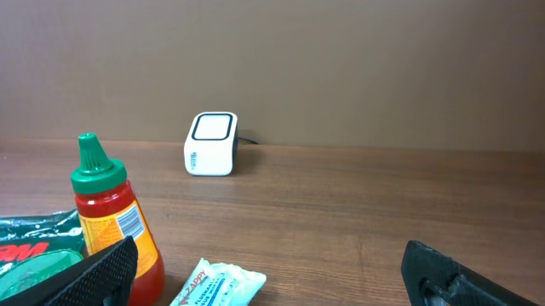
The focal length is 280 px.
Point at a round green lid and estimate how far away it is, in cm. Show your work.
Pixel: (99, 175)
Edge pixels: (88, 133), (102, 191)
Span in the image = sqrt((102 - 88)**2 + (191 - 133)**2) = 60 px
Physical span ~ 4.8 cm
Distance from the camera = focal length * physical span / span in the image = 280 * 4.8 / 60 = 22.4 cm
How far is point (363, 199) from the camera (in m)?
0.441
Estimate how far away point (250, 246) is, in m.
0.354
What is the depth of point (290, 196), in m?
0.452
